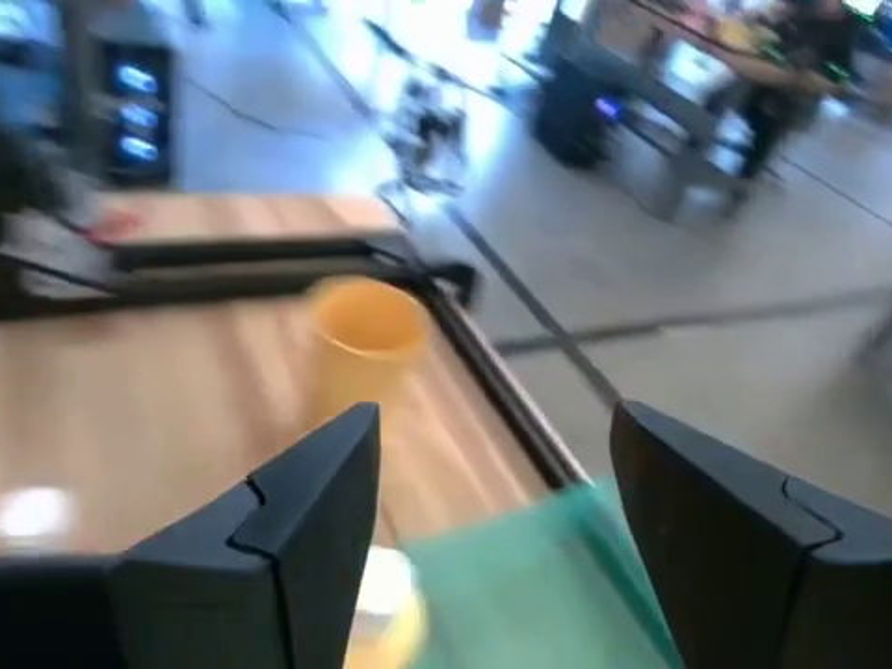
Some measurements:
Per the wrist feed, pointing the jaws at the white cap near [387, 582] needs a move down.
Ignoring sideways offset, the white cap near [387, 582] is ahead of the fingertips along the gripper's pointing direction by 7 cm.
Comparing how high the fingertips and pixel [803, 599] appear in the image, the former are higher.
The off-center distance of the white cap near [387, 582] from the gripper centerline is 3 cm to the left.
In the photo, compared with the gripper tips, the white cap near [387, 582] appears lower.
